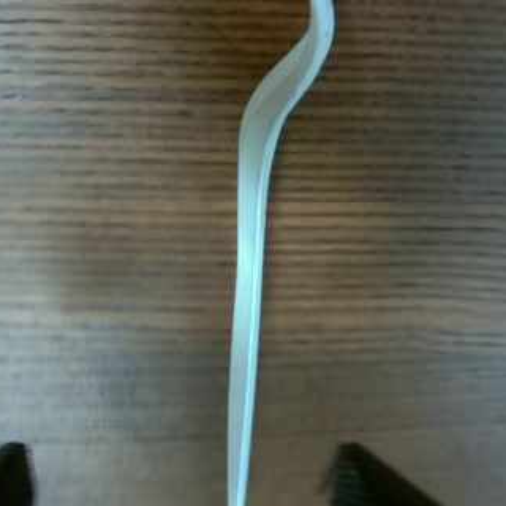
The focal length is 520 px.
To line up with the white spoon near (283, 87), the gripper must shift right.
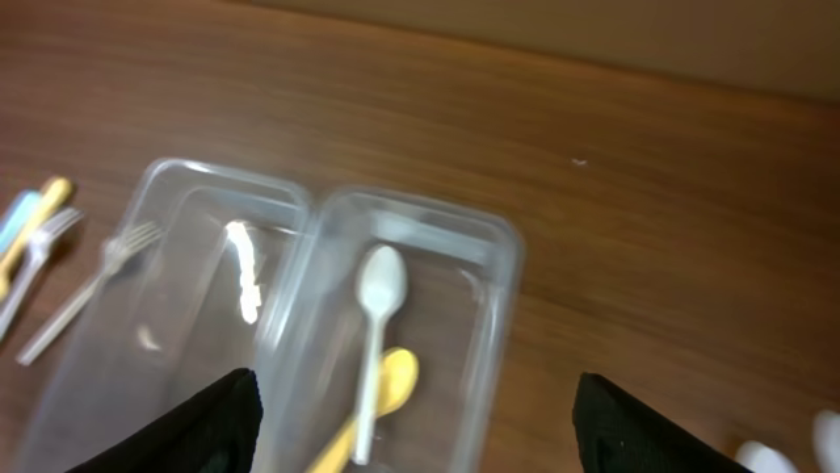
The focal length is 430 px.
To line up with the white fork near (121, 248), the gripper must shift left.
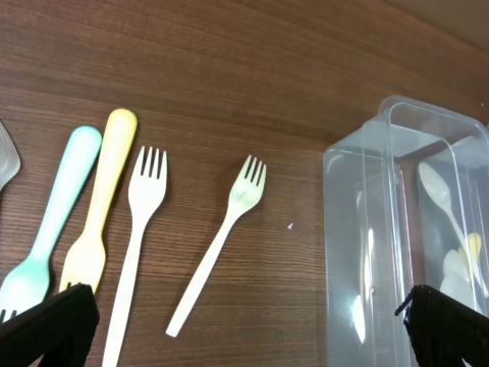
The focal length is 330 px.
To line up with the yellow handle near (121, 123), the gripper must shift left.
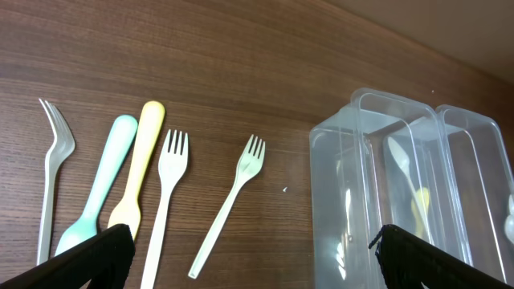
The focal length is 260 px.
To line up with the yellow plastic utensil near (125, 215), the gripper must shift left.
